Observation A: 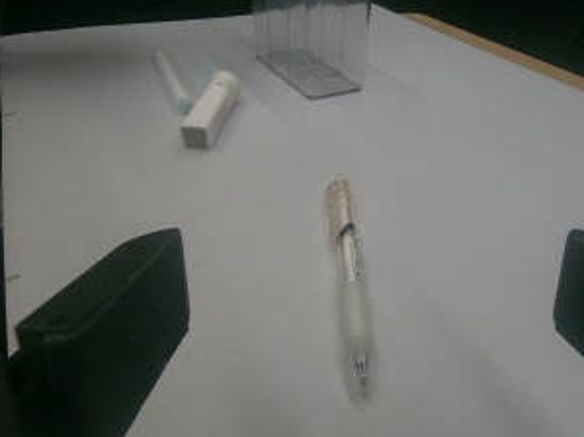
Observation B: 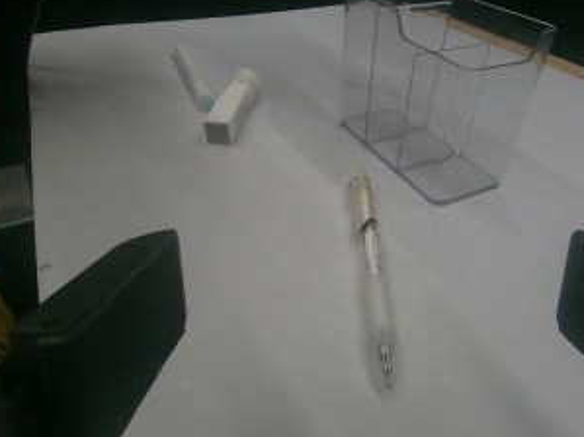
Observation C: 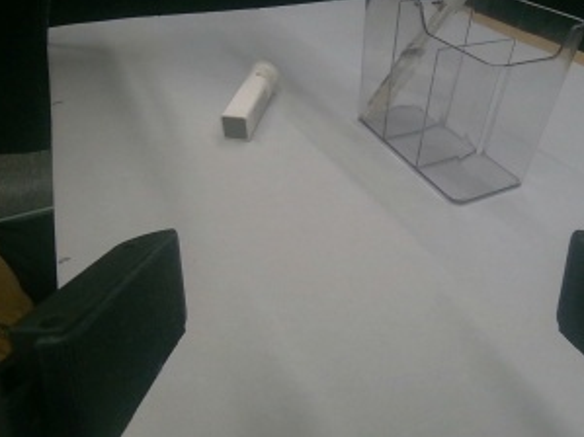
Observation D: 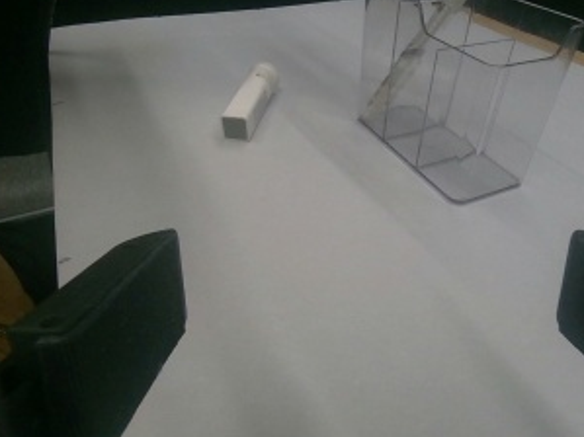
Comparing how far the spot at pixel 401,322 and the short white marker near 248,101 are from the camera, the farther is the short white marker near 248,101.
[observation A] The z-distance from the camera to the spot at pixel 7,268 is 22 centimetres.
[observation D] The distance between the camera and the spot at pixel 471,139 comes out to 23 centimetres.
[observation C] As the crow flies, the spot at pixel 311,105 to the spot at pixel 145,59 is 19 centimetres.
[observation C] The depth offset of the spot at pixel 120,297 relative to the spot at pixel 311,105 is -29 centimetres.
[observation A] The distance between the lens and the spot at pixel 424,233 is 24 centimetres.
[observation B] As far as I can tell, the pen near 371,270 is 21 centimetres from the camera.
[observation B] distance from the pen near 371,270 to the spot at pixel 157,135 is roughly 20 centimetres
